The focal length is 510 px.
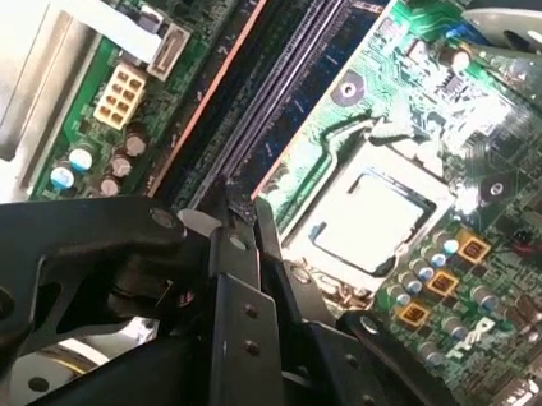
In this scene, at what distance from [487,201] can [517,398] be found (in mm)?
111

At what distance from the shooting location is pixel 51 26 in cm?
17.3

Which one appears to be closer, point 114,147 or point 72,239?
point 72,239

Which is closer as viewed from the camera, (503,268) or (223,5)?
(223,5)

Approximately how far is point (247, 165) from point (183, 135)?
0.032 metres

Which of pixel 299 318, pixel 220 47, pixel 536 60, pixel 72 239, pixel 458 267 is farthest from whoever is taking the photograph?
pixel 458 267

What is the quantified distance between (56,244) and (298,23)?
11.2 centimetres

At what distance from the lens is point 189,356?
82 mm

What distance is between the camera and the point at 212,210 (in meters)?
0.147

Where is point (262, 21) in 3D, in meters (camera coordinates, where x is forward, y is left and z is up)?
(0.160, 0.003, 0.056)

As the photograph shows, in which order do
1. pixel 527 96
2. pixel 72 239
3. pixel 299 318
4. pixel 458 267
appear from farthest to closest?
pixel 458 267, pixel 527 96, pixel 299 318, pixel 72 239

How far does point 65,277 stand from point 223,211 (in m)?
0.058

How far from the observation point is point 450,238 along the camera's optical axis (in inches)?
8.31

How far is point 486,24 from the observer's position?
15.2 cm

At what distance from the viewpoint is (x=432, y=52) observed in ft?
0.600

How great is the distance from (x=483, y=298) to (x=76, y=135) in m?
0.179

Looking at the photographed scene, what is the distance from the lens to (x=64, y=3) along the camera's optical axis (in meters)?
0.143

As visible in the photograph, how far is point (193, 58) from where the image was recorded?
166mm

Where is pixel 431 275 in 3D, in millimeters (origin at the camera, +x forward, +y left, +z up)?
(214, -66, -30)

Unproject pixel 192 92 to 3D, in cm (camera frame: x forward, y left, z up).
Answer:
(16.6, 2.6, 3.6)

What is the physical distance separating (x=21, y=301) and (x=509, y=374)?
0.253 meters

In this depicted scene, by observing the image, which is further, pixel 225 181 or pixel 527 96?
pixel 527 96

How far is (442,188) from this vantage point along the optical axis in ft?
0.661
